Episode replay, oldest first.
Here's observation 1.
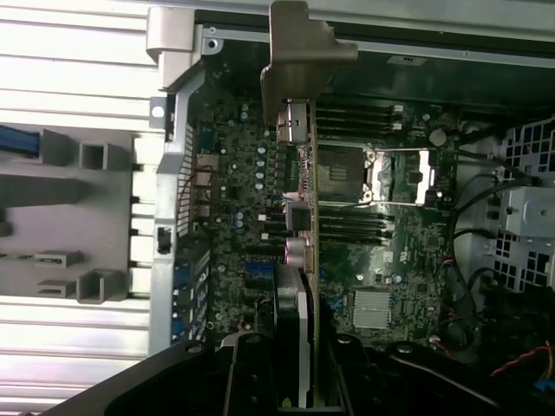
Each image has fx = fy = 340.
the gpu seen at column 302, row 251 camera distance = 144 millimetres
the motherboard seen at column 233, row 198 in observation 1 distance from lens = 394 millimetres
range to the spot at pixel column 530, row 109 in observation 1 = 382 millimetres
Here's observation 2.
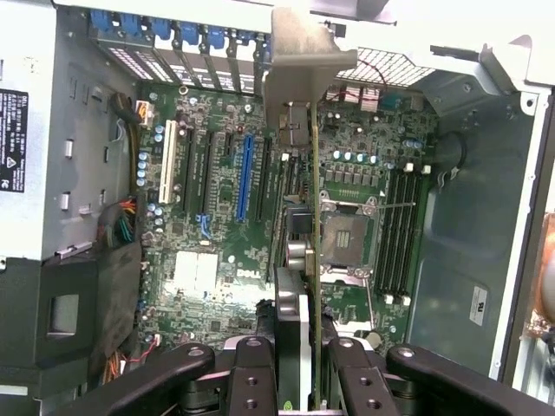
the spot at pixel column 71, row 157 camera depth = 245 millimetres
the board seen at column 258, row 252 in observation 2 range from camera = 376 millimetres
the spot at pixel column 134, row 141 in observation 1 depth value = 408 millimetres
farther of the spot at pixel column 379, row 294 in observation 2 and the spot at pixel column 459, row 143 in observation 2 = the spot at pixel column 379, row 294 in observation 2
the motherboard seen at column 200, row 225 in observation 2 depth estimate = 368 millimetres
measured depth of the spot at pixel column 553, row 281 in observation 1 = 334 millimetres
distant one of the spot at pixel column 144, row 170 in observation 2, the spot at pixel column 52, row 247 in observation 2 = the spot at pixel column 144, row 170 in observation 2
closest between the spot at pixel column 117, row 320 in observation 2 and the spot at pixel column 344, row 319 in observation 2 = the spot at pixel column 117, row 320 in observation 2
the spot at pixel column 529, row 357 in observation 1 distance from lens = 335 millimetres
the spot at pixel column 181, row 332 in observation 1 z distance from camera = 291 millimetres
